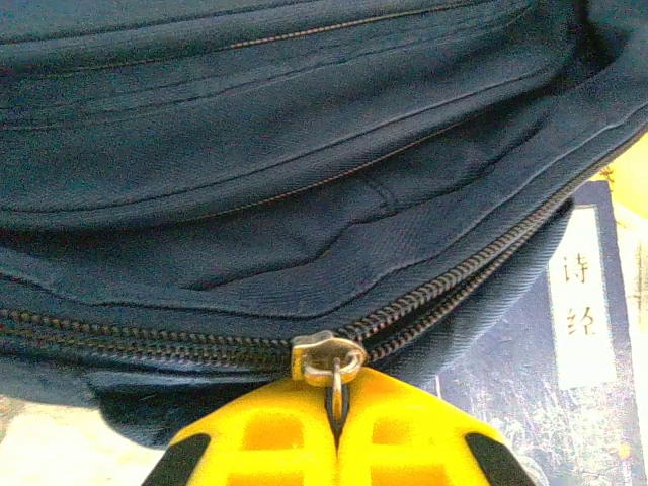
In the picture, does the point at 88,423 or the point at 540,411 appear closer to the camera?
the point at 88,423

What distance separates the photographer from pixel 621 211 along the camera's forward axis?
0.25m

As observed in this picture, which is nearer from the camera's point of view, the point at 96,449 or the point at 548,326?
the point at 96,449

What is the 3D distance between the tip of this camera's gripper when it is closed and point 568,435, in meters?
0.18

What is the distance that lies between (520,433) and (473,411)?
3.1 cm

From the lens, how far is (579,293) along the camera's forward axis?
21.4 cm

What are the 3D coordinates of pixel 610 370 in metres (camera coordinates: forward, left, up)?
(0.215, -0.158, -0.069)

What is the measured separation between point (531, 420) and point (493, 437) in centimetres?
16.8

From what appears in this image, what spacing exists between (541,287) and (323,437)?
0.19 m

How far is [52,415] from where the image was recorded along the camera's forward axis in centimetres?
13.5

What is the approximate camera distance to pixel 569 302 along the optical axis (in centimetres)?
21.3

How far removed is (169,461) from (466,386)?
0.16 metres

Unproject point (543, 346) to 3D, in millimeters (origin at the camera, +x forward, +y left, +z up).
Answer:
(205, -115, -54)

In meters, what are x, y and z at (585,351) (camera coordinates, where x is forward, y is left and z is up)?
(0.212, -0.143, -0.059)

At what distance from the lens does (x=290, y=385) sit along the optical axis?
0.08 metres

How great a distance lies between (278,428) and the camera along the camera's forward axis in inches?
2.83

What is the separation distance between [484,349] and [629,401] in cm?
10.0

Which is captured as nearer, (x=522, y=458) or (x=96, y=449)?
(x=96, y=449)

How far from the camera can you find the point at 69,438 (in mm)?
136

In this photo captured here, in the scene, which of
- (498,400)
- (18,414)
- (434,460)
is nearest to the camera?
(434,460)

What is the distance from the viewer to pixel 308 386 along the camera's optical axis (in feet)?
0.27

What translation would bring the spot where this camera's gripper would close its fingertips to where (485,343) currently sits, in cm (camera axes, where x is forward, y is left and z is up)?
(10.2, -7.9, -1.5)

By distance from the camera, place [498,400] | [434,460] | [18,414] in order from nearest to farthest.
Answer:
[434,460] → [18,414] → [498,400]

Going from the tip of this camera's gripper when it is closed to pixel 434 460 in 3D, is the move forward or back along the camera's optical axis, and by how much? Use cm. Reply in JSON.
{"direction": "back", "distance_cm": 3.6}

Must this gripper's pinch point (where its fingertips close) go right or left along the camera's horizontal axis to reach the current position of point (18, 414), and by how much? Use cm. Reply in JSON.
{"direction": "left", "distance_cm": 10.3}

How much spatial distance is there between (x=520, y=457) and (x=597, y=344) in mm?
75

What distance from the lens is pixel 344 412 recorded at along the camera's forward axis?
0.230 ft
